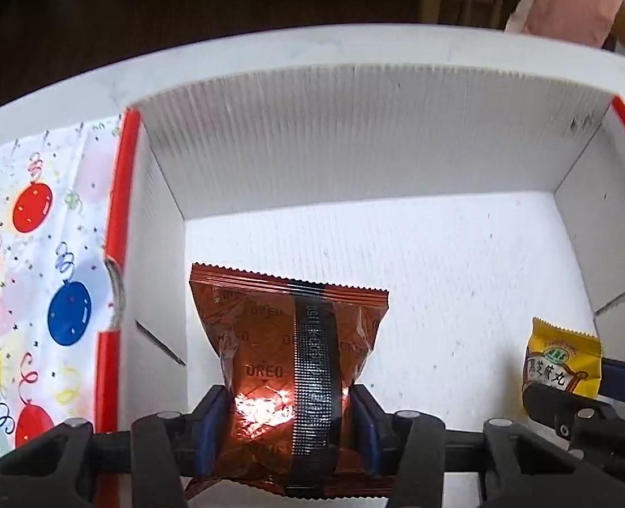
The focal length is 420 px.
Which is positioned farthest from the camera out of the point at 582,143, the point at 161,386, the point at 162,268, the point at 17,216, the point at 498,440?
the point at 17,216

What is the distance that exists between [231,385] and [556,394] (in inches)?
5.54

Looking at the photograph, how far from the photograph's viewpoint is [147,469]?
7.0 centimetres

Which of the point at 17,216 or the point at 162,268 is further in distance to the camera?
the point at 17,216

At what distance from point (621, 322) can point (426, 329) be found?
13.3cm

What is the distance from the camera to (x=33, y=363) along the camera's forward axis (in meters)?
0.230

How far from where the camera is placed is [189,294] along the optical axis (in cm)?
25.7

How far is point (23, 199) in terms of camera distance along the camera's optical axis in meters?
0.294

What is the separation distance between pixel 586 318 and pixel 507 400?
8.9cm

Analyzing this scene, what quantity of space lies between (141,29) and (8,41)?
1008 mm

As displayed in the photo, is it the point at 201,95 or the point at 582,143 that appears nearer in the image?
the point at 201,95

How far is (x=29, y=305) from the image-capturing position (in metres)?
0.250

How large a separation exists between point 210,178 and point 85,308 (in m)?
0.119

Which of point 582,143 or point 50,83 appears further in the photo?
point 50,83

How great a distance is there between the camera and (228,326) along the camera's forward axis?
14.6 cm

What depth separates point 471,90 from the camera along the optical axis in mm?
207

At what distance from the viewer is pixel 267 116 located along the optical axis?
21.3 cm

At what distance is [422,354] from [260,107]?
164mm

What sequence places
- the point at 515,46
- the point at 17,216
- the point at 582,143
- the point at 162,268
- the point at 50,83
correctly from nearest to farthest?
1. the point at 162,268
2. the point at 582,143
3. the point at 17,216
4. the point at 515,46
5. the point at 50,83

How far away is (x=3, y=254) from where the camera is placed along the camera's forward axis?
0.886 ft

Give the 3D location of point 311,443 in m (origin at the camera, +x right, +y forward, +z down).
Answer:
(0.000, 0.123, 0.059)

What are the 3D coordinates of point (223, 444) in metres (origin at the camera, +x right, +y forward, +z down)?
(-0.027, 0.119, 0.058)

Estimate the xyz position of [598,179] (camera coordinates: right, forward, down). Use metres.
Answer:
(0.190, 0.232, -0.053)
